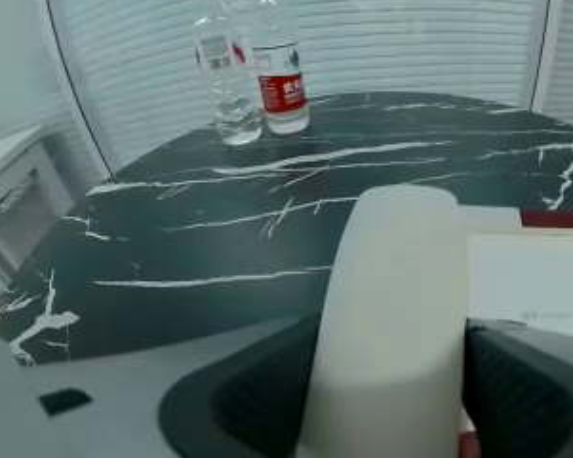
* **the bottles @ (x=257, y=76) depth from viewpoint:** 0.370 metres
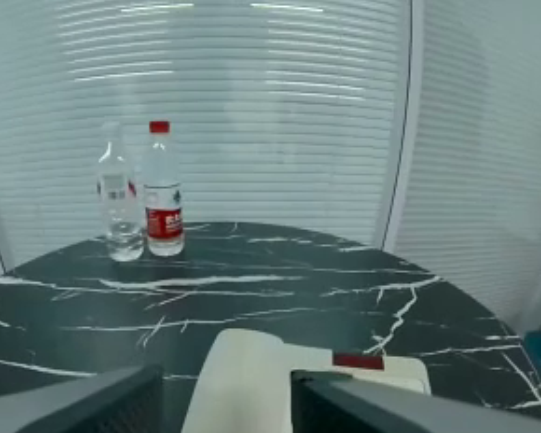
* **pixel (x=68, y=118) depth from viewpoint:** 0.524 metres
